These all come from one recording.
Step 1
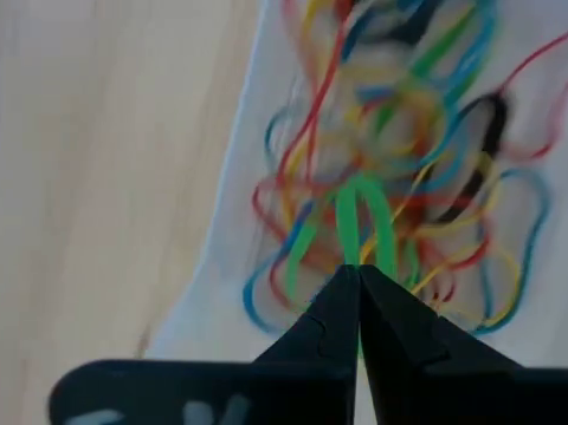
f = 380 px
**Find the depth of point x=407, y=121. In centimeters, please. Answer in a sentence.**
Point x=407, y=121 sits 16.0 centimetres from the camera.

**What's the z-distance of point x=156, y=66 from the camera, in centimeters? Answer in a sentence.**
The photo places point x=156, y=66 at a depth of 18.0 centimetres.

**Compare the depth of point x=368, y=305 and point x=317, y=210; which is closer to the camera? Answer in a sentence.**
In the depth comparison of point x=368, y=305 and point x=317, y=210, the closer one is point x=368, y=305.

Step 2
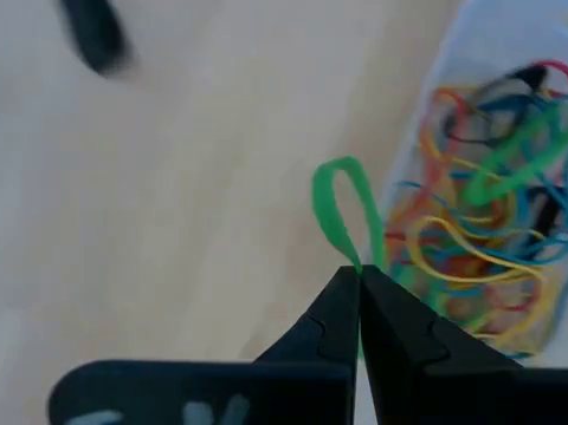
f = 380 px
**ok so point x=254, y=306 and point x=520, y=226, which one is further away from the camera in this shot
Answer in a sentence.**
Of the pair point x=254, y=306 and point x=520, y=226, the one farther out is point x=254, y=306.

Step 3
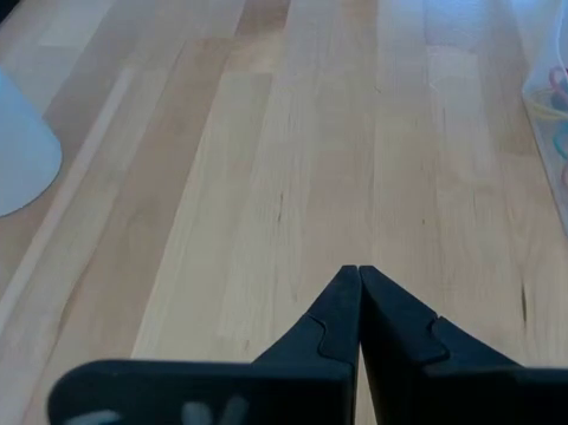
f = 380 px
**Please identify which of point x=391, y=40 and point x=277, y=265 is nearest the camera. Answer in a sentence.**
Checking point x=391, y=40 against point x=277, y=265, the one with less depth is point x=277, y=265.

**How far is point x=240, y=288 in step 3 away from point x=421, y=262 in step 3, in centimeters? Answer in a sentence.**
Measured in 3D, the distance from point x=240, y=288 in step 3 to point x=421, y=262 in step 3 is 11.9 centimetres.

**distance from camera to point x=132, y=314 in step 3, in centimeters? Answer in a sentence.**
The range from the camera to point x=132, y=314 in step 3 is 24.2 centimetres.

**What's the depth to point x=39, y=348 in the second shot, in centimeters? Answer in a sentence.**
The depth of point x=39, y=348 in the second shot is 25.6 centimetres.

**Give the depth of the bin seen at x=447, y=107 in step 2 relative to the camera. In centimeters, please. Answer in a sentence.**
The bin seen at x=447, y=107 in step 2 has a depth from the camera of 20.6 centimetres.

